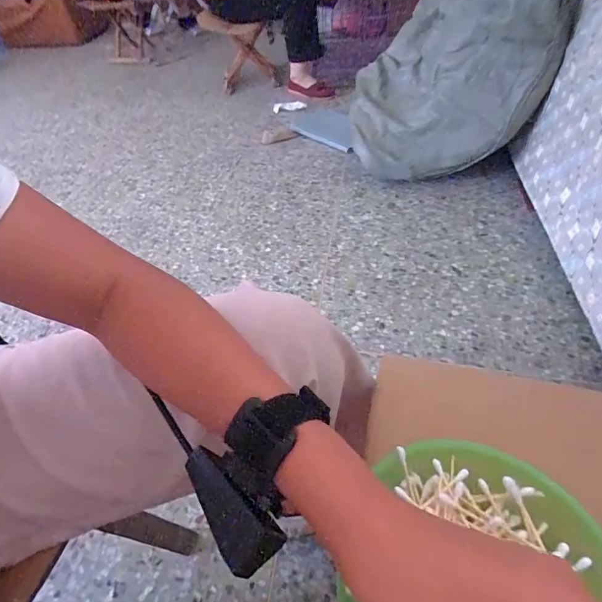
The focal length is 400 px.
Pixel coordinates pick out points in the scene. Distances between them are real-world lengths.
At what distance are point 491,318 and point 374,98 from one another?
0.768 m

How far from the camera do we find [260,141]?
1.591 m

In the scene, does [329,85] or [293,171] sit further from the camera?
[329,85]

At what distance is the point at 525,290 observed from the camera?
1.046m

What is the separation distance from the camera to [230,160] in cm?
151.3

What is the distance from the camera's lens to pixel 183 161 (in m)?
1.509

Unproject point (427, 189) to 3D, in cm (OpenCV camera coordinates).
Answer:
(41.6, -37.2, 133.5)

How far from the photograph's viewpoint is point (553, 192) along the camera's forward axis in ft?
3.493

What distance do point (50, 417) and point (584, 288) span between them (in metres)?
1.012

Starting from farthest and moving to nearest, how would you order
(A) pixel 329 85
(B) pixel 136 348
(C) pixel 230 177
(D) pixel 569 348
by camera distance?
(A) pixel 329 85, (C) pixel 230 177, (D) pixel 569 348, (B) pixel 136 348

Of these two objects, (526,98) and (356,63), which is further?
(356,63)

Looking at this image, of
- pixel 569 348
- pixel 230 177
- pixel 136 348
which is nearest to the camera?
pixel 136 348

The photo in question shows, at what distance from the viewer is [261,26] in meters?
1.746

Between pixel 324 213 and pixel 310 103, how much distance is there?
77.2 centimetres

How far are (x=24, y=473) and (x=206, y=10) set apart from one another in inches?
93.03

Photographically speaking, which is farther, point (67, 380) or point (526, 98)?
point (526, 98)

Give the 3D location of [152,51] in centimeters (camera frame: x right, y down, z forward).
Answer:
(-91.7, -153.4, 233.9)

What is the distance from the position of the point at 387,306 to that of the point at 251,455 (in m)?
0.846

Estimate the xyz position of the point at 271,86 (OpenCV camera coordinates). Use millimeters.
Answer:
(-146, -1053, 1905)

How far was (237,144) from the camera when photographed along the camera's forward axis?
1.588m

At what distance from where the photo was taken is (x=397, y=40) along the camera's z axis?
1276 mm

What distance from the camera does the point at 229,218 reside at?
4.217ft

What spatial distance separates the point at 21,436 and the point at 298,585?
523 millimetres
